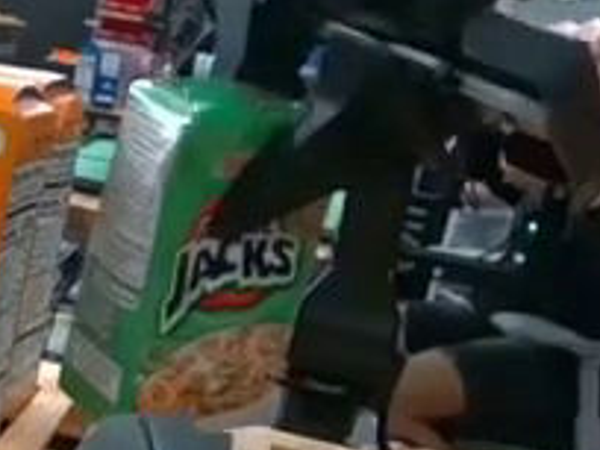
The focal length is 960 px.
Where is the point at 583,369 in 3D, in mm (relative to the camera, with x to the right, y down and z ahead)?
(516, 276, 1950)

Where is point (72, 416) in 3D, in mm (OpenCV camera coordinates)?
(-87, 74, 356)

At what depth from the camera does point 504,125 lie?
0.337 m

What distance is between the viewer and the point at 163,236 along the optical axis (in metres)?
0.309

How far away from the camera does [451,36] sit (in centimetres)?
33.3

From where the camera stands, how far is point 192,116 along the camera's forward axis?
1.002 ft

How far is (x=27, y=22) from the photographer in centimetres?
456.7

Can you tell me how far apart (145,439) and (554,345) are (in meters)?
1.925

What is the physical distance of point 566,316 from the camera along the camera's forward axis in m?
1.950

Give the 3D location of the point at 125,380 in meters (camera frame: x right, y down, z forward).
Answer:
(-0.059, 0.053, 0.316)

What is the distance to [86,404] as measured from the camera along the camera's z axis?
0.325m

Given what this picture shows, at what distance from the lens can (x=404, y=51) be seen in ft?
1.062

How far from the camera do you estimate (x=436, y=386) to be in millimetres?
1903
